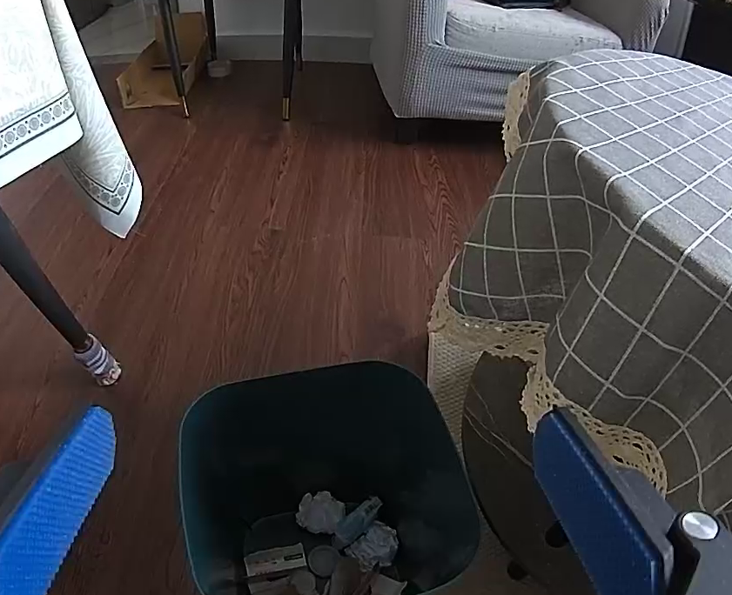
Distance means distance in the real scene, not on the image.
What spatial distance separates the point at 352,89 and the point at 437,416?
1.359m

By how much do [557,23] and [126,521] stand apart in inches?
52.56

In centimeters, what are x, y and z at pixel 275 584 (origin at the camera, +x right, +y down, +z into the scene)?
(-10.1, 34.8, 57.1)

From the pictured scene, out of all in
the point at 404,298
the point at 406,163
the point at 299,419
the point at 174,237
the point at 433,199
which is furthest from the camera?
the point at 406,163

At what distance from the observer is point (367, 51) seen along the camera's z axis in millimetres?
1706

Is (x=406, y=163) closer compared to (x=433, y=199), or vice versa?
(x=433, y=199)

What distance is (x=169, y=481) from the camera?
26.38 inches

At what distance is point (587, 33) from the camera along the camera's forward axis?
1.113 meters

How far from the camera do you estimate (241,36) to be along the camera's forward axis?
5.493 ft

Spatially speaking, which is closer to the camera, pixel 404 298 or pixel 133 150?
pixel 404 298

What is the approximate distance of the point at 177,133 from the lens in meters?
1.343

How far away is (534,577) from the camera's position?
539 mm

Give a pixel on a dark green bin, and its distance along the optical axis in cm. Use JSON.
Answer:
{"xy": [455, 518], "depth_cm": 43.4}

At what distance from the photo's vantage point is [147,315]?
0.881m

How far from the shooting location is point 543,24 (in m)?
1.106

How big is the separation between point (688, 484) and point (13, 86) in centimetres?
58.3

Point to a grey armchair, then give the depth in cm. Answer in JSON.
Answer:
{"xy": [499, 5], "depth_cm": 118.3}

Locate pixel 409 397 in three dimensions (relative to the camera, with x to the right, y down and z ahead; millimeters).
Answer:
(41, 92, 490)

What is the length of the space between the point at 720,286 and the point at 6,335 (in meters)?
1.015
